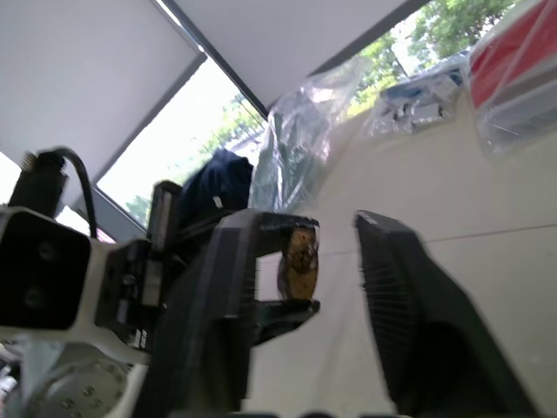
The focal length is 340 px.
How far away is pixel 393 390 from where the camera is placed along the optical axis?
0.235ft

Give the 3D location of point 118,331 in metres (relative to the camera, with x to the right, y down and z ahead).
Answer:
(-0.068, 0.054, 0.149)

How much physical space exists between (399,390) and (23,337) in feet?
0.425

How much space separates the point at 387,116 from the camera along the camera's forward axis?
0.476 meters

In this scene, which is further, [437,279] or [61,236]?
[61,236]

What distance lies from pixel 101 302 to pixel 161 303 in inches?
1.00

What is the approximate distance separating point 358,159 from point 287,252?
415mm

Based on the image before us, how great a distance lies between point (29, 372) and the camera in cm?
18.8

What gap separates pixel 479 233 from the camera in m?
0.267

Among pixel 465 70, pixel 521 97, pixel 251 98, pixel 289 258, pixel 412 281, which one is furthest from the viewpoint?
pixel 251 98

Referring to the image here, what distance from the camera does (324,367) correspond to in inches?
11.11

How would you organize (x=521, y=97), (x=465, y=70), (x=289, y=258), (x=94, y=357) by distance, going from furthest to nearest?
(x=465, y=70)
(x=521, y=97)
(x=94, y=357)
(x=289, y=258)

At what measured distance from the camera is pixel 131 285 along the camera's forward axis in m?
0.153

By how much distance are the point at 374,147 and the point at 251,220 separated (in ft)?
1.478

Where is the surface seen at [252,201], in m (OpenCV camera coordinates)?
(-0.037, -0.013, 0.600)

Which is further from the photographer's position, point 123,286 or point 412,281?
point 123,286

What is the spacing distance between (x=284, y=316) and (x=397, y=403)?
2.44 inches

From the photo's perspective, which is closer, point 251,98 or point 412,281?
point 412,281

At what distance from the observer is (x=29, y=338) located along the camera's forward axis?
12.8 cm

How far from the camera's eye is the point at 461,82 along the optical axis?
1.360 feet

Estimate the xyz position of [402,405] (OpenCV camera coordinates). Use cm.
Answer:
(2.7, 4.1, 7.0)

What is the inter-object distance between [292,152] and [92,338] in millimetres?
455

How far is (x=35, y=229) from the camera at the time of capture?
13.0 centimetres
